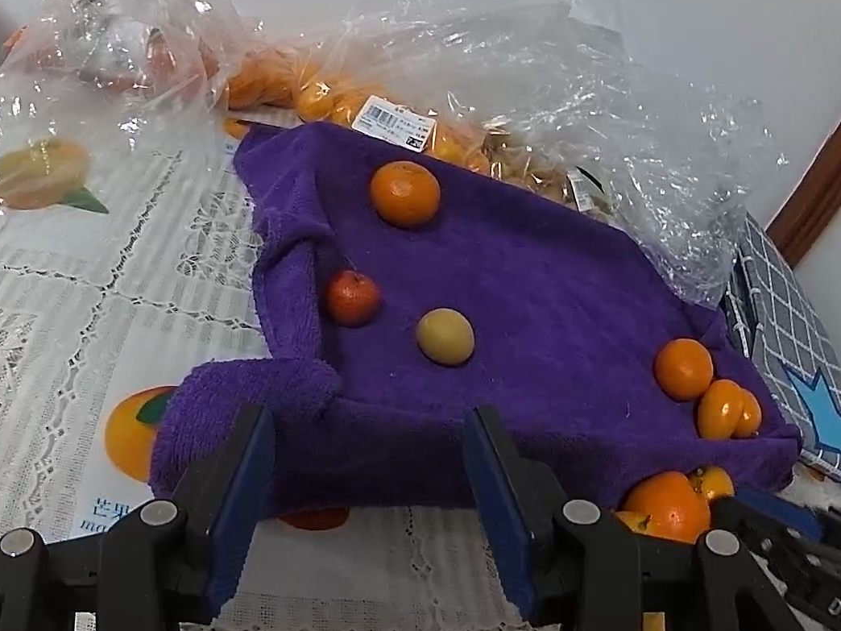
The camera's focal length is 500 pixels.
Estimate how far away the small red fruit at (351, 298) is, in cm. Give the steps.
Real span ≈ 2.3 cm
Opposite edges: (339, 324), (364, 274)
Apparent span = √((364 − 339)² + (324 − 274)²) = 56 px
Distance = focal length × real span / apparent span = 500 × 2.3 / 56 = 20.5 cm
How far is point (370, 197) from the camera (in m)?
0.288
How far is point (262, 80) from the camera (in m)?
0.360
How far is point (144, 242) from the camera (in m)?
0.209
